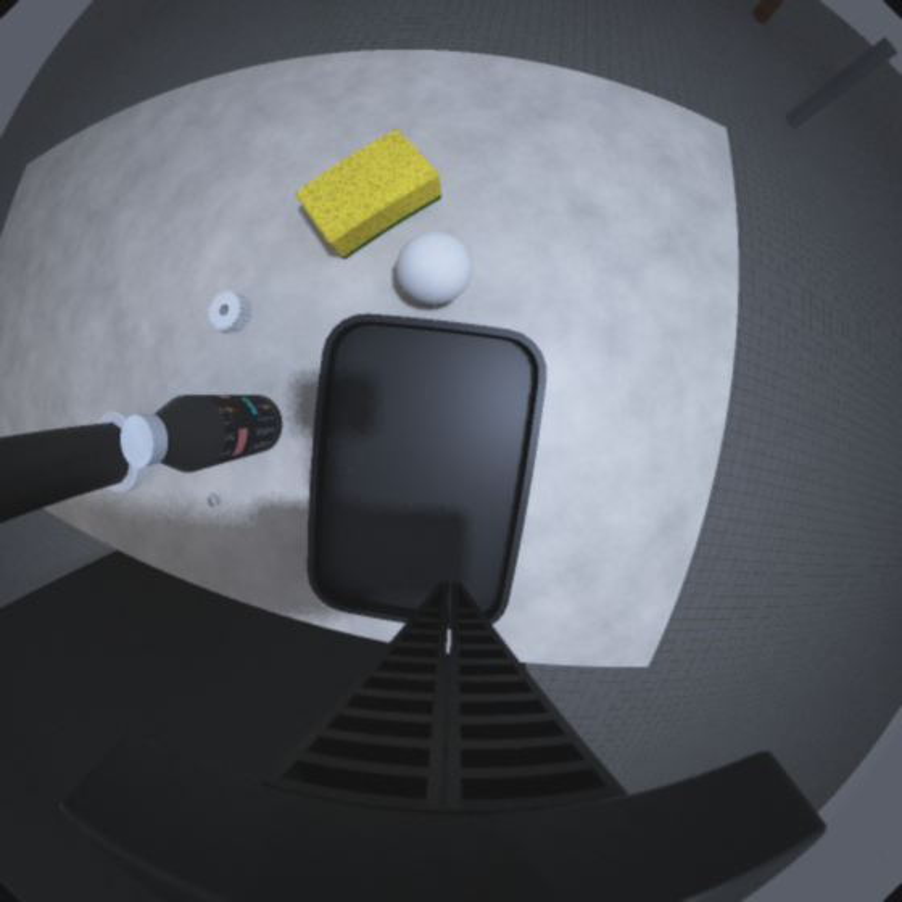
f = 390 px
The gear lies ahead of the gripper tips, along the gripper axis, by 137 millimeters.
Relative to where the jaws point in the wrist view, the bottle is 70 millimeters up.
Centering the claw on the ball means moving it 12 millimeters to the left and 175 millimeters up.
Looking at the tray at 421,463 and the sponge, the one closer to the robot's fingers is the tray.
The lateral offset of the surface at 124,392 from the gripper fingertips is 358 millimeters to the left.
